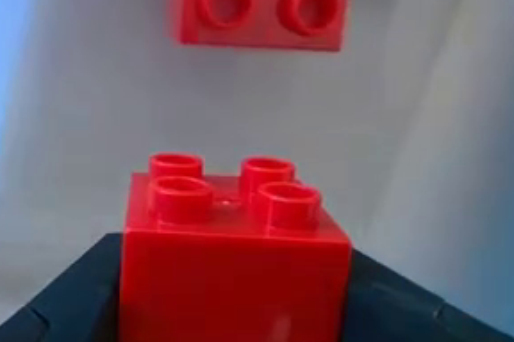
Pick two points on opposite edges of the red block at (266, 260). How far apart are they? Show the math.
Physical size ≈ 3.2 cm
Edge pixels: (122, 252), (350, 265)
Size in pixels = √((350 - 122)² + (265 - 252)²) = 228 px
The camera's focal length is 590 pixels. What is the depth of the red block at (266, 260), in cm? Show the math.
Depth = focal length · physical size / size in pixels = 590 · 3.2 / 228 = 8.3 cm
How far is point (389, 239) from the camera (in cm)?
17.4
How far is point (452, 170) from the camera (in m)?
0.172
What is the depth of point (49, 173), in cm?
15.9
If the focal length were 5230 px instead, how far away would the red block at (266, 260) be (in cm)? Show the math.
Depth = focal length · physical size / size in pixels = 5230 · 3.2 / 228 = 73.4 cm
